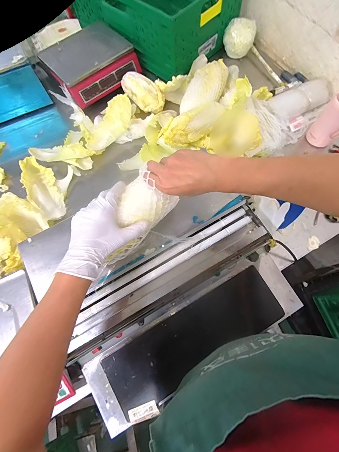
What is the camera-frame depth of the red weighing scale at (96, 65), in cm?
84.1
